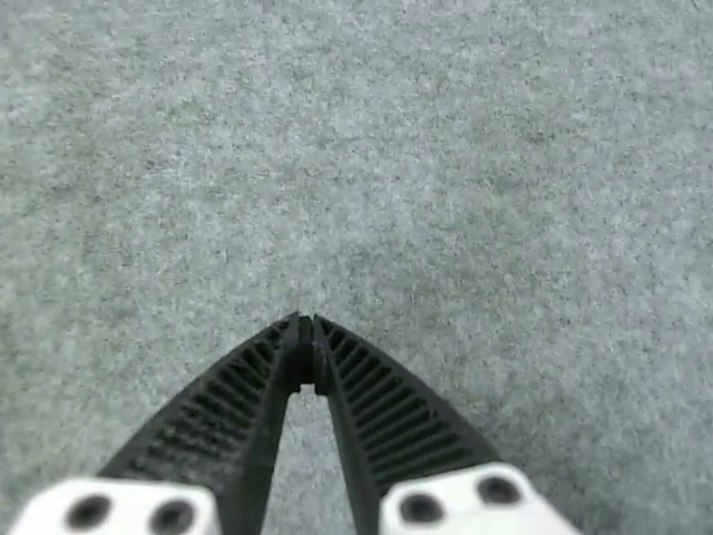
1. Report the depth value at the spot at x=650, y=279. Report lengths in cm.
Its depth is about 18.7 centimetres.
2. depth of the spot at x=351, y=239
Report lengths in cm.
18.9 centimetres, roughly.
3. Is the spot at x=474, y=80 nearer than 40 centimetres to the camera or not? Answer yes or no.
yes
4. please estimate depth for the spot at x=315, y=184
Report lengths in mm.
Looks like 196 millimetres.
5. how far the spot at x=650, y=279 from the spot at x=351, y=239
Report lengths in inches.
approx 4.4 inches
